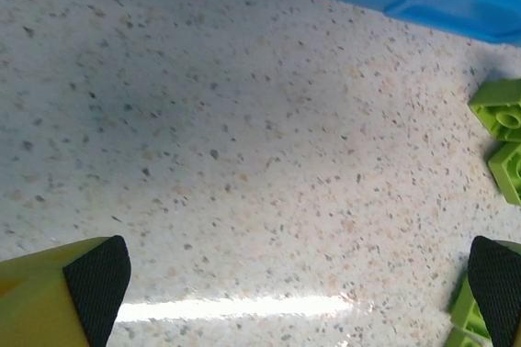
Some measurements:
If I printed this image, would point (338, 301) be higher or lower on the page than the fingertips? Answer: Lower
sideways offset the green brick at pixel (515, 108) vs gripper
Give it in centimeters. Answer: right by 11.5
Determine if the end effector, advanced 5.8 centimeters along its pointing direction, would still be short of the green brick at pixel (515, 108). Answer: Yes
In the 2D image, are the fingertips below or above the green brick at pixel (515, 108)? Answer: Below
